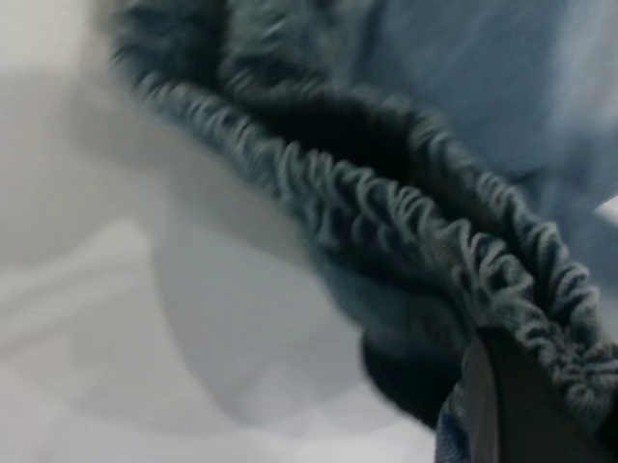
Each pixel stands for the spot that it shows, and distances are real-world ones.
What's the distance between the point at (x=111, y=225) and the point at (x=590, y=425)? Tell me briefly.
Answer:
That's roughly 16.2 centimetres.
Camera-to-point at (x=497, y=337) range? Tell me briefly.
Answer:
Roughly 12.0 centimetres from the viewpoint.
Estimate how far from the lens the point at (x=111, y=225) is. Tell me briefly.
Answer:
Depth: 20.6 centimetres.
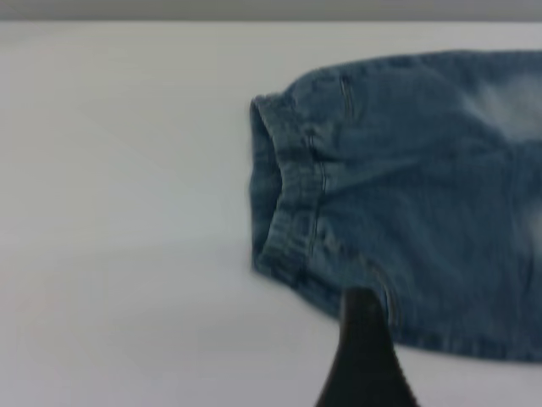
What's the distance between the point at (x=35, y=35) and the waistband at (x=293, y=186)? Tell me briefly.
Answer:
That's roughly 41.4 centimetres.
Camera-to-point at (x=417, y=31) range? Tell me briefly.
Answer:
Roughly 73.5 centimetres from the viewpoint.
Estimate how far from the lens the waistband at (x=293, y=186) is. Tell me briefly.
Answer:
Depth: 53.6 centimetres.
